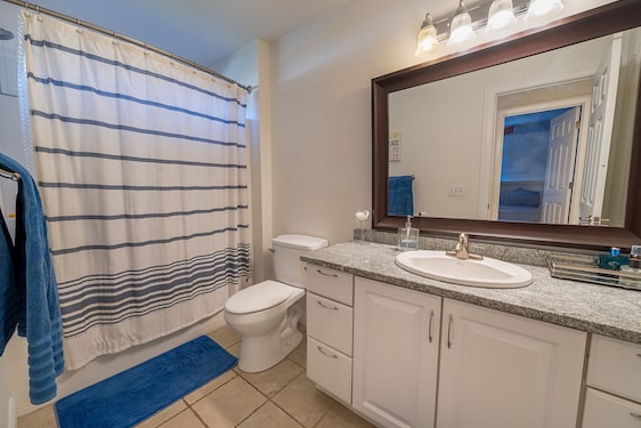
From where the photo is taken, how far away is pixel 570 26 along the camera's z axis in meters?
0.98

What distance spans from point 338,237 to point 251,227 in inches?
35.2

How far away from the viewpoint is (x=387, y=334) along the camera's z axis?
1049 millimetres

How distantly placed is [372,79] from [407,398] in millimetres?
1651

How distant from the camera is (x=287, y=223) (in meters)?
2.14

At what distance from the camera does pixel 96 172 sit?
4.67ft

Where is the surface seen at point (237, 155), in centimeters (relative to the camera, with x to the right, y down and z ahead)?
(-67, -48, 209)

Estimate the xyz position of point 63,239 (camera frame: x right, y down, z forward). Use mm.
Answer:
(-1324, 130, 1323)

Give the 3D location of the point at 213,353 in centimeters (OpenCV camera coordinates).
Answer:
(-75, 98, 178)

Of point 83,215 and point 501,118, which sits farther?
point 83,215

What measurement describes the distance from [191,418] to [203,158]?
1.58 metres

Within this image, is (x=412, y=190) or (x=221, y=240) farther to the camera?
(x=221, y=240)

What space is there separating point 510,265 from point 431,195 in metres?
0.50

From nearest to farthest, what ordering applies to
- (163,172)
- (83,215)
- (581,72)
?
(581,72) → (83,215) → (163,172)

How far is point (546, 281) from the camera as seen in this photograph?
0.92 m

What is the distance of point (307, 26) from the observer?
1.85 meters

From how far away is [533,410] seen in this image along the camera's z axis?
0.76m

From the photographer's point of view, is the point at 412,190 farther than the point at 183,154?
No

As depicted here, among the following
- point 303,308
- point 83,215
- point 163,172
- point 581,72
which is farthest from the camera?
point 303,308

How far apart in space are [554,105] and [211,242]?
2.15 m

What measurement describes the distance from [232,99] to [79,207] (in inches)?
49.1

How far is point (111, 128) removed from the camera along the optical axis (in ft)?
4.79

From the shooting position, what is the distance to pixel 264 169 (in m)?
2.17
